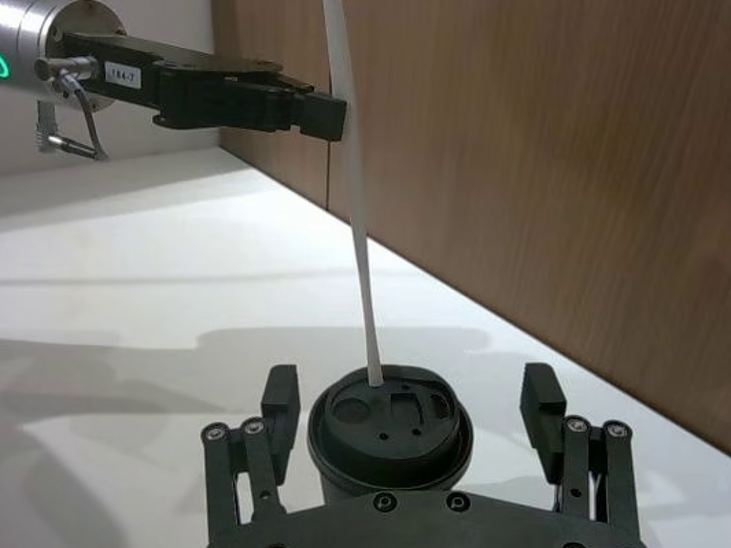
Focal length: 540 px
Along the camera's viewing axis, the spot at pixel (573, 247) is 47.8 centimetres out.
Along the camera's viewing axis, the spot at pixel (166, 69) is 22.5 centimetres out.
Along the camera's viewing axis, the spot at pixel (557, 462) is 14.2 centimetres out.
